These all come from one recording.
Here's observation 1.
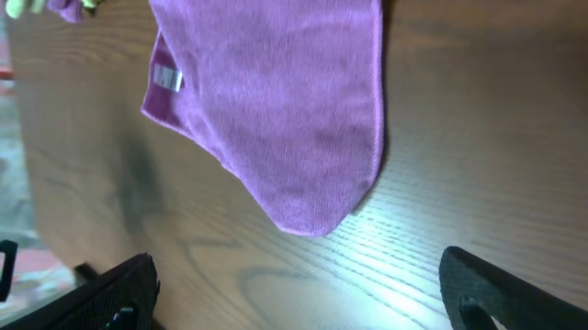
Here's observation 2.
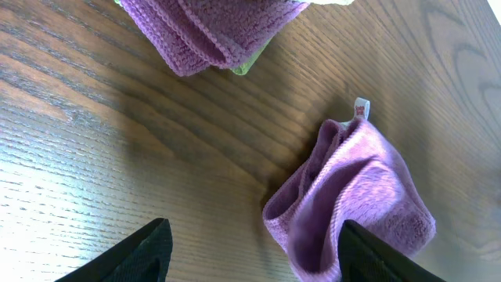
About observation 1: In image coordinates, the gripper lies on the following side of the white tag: right.
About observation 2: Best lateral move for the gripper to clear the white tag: left.
